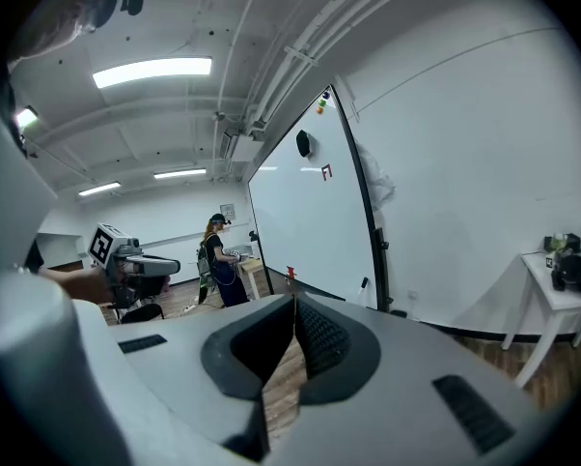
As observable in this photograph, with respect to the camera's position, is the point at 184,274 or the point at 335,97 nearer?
the point at 335,97

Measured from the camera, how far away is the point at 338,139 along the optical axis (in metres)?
0.465

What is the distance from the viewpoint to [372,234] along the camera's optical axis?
44.6 centimetres

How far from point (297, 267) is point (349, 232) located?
488mm

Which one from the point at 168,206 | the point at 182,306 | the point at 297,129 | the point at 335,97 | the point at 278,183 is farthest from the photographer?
the point at 168,206

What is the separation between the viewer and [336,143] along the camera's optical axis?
1.565 ft

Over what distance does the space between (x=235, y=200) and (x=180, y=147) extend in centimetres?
248.6

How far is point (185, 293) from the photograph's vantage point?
134.75 inches

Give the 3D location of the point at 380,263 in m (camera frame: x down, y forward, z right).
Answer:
(0.104, 0.434, 0.298)

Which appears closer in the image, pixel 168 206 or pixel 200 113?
pixel 200 113

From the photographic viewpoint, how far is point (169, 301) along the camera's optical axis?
10.080 ft

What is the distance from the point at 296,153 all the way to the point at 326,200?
311 millimetres

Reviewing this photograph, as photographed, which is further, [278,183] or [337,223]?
[278,183]

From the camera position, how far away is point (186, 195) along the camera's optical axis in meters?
4.229

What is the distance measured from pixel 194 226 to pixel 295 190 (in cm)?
478.8

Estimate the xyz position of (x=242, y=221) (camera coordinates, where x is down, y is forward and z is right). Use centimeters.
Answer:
(-38.5, 502.0, -169.1)

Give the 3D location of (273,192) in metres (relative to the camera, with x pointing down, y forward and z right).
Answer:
(-0.283, 1.005, -0.120)

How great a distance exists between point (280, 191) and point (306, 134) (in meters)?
0.419

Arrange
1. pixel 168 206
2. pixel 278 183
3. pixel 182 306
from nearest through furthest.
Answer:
pixel 278 183 → pixel 182 306 → pixel 168 206

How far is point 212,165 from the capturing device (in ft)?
12.151

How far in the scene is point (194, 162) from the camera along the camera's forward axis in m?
3.476

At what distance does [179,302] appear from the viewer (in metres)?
2.997

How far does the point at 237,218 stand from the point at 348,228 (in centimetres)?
490.8
